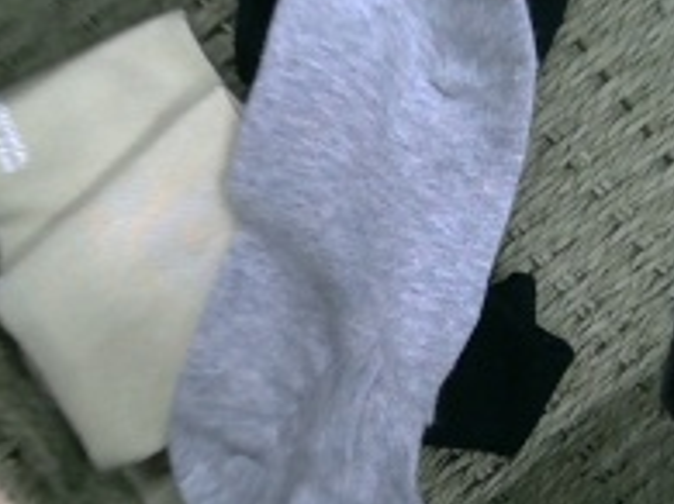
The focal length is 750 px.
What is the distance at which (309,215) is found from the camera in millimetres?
170

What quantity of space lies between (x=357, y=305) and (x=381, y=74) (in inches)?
2.27

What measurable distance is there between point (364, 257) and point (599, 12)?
4.55 inches

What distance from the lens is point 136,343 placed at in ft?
0.594

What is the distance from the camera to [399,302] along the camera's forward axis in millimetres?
178

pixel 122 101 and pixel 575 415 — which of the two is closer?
pixel 122 101

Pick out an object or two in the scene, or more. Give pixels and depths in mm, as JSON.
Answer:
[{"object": "cream sock", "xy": [98, 243], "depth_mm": 179}, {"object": "grey sock", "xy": [371, 233], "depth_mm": 174}]

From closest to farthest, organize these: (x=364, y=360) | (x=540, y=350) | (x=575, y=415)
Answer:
(x=364, y=360) < (x=540, y=350) < (x=575, y=415)

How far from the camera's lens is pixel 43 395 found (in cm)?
18.4

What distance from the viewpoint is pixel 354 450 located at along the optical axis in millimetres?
162

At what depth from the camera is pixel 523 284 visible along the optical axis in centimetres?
20.8

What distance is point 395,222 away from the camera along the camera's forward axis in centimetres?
18.1

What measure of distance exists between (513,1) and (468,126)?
0.100 ft

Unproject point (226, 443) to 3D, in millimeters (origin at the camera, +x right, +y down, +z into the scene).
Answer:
(-27, 46, 177)

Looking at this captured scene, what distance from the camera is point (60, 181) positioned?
0.194m

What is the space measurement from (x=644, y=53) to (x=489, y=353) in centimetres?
10.4

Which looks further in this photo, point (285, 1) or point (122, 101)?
point (122, 101)

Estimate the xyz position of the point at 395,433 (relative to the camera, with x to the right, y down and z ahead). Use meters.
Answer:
(0.012, 0.039, 0.163)
